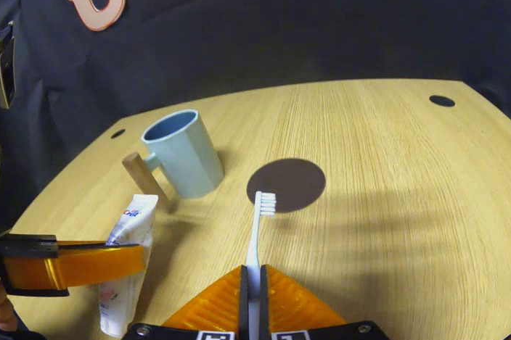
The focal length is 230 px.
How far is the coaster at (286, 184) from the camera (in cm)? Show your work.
Real size ≈ 10.2 cm
Edge pixels: (247, 188), (324, 182)
Size in the image = √((324 − 247)² + (188 − 182)²) = 77 px
Depth = focal length × real size / size in the image = 230 × 10.2 / 77 = 30.5 cm
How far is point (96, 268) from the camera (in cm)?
13.7
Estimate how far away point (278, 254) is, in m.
0.218
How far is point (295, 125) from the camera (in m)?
0.405
